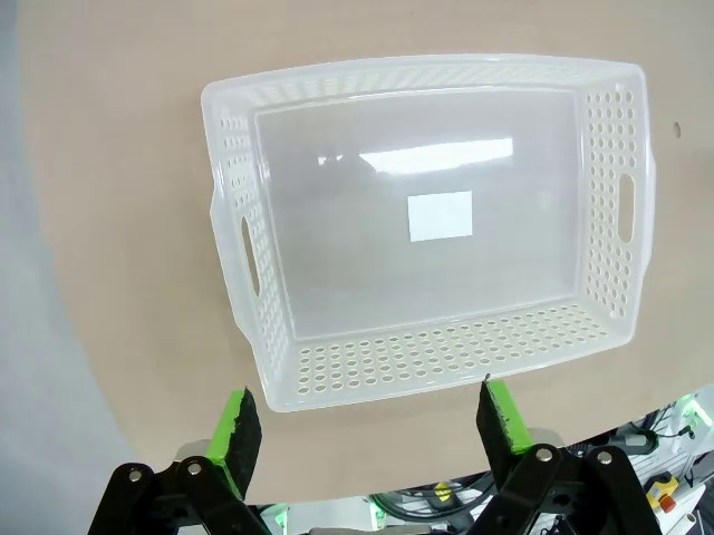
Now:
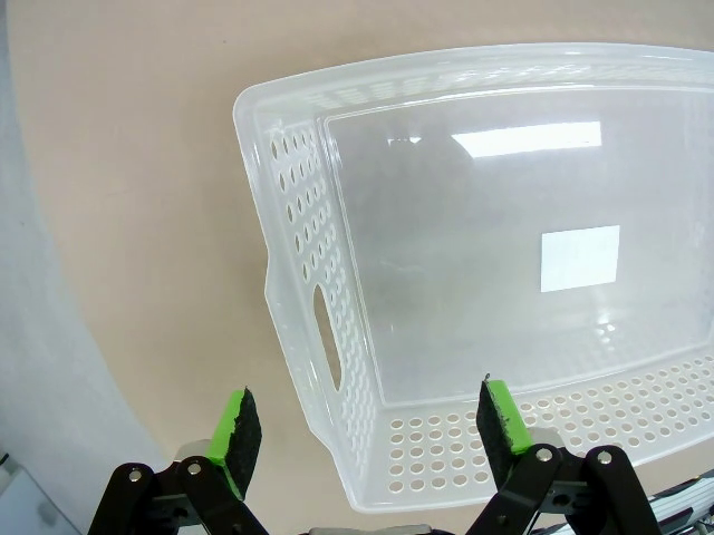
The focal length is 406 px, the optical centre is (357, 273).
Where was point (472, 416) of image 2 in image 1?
[365, 344]
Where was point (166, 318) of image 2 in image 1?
[126, 267]
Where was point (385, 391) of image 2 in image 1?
[295, 325]
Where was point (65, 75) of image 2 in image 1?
[67, 72]
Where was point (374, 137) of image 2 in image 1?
[287, 127]
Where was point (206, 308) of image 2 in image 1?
[159, 256]
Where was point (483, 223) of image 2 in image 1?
[364, 188]
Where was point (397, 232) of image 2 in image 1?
[302, 194]
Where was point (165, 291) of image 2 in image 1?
[128, 243]
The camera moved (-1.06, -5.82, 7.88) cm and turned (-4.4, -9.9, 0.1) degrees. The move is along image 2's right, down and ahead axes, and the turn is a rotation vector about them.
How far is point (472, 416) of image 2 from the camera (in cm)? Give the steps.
Match in image 1: (365, 344)
Lens distortion: too large to triangulate
Estimated depth ≈ 23.8 cm
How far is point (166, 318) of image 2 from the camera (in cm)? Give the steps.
Match in image 1: (126, 267)
Lens distortion: too large to triangulate
Estimated depth ≈ 24.5 cm
